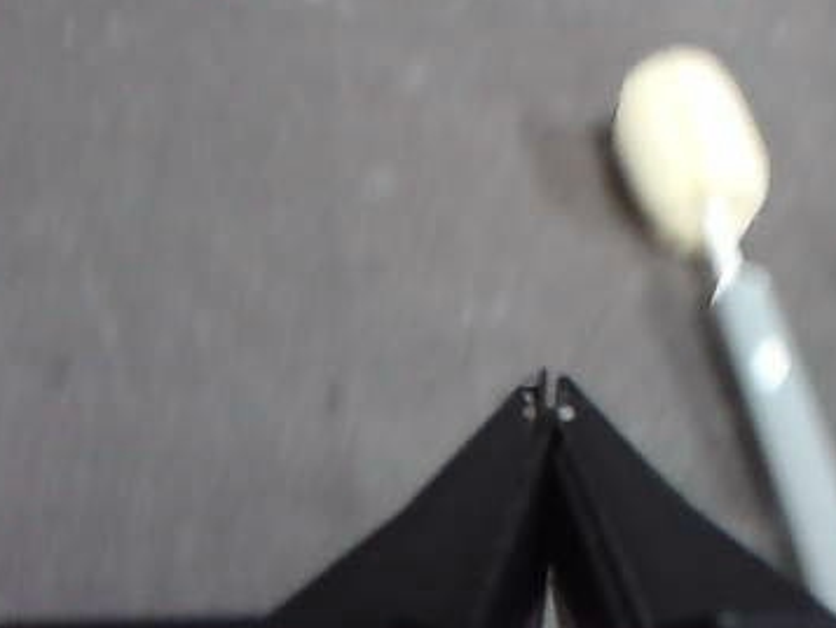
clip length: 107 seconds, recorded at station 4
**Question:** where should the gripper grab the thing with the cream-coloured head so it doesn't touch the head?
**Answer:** by its grey handle

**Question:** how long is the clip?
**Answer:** 107 seconds

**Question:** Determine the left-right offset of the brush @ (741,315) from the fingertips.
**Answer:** About 0.067 meters right.

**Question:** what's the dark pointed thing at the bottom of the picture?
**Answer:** the gripper's black fingers

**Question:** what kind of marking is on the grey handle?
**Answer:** a small white spot

